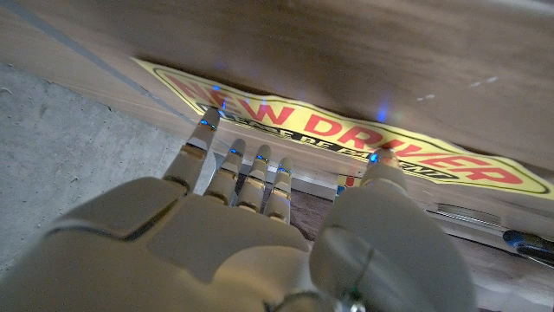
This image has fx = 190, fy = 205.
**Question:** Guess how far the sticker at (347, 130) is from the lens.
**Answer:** Roughly 13.1 centimetres

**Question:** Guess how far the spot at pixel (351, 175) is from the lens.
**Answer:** Roughly 32.9 centimetres

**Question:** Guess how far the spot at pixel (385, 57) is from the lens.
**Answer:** Roughly 6.3 centimetres

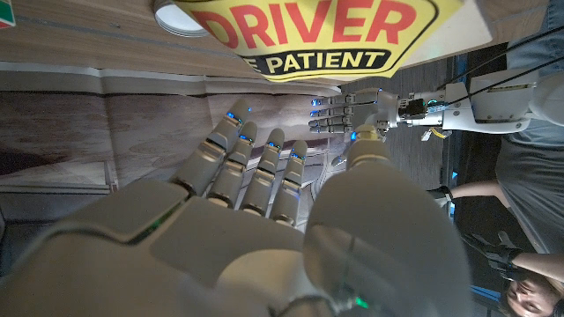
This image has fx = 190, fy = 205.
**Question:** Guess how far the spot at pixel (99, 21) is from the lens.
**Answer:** Roughly 28.5 centimetres

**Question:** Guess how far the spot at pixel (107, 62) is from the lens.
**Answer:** Roughly 42.6 centimetres

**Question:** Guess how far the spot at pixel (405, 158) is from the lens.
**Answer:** Roughly 178.4 centimetres

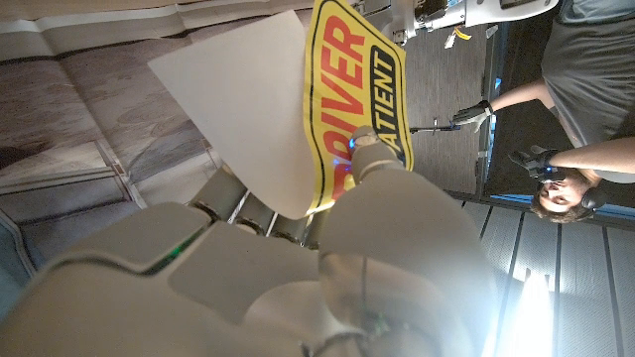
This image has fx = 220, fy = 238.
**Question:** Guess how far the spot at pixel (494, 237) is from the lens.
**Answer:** Roughly 158.7 centimetres

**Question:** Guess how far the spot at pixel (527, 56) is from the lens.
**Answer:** Roughly 159.9 centimetres

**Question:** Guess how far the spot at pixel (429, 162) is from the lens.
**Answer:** Roughly 205.9 centimetres

